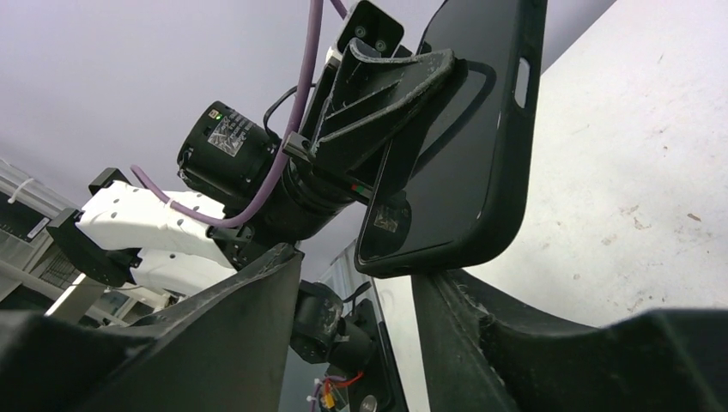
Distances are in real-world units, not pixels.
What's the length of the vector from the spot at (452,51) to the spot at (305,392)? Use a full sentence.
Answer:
Measured point to point, the spot at (452,51) and the spot at (305,392) are 594 mm apart.
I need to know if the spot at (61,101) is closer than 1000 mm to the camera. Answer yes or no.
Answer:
Yes
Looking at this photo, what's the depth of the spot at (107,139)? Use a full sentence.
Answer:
The distance from the camera to the spot at (107,139) is 647 mm.
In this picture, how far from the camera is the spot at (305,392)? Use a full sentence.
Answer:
The depth of the spot at (305,392) is 602 mm.
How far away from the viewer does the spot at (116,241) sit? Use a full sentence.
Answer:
Along the camera's viewing axis, the spot at (116,241) is 400 mm out.
